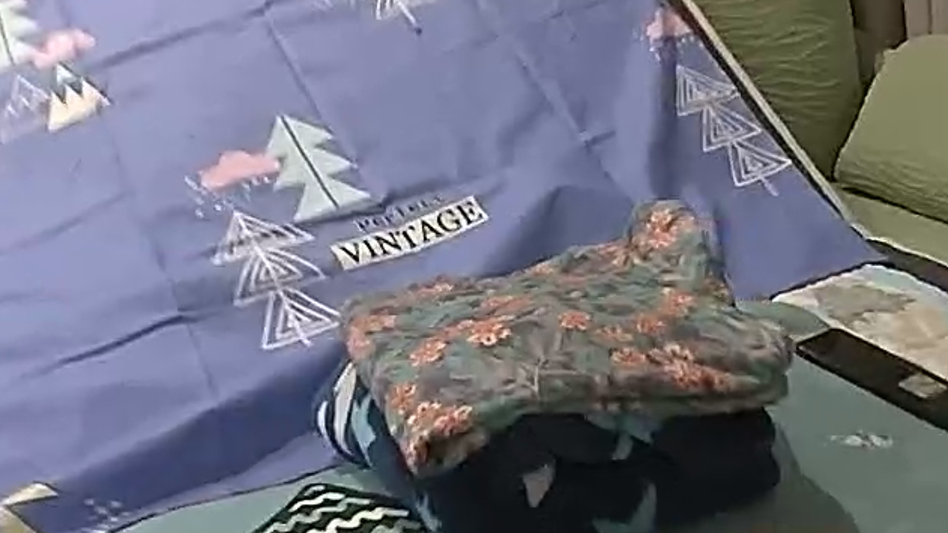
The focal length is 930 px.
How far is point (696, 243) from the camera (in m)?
0.524
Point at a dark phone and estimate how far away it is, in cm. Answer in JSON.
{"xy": [864, 364], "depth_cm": 64.3}
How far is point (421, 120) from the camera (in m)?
1.040
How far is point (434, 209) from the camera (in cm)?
95.9
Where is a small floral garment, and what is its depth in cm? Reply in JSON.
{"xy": [630, 323], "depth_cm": 45.8}
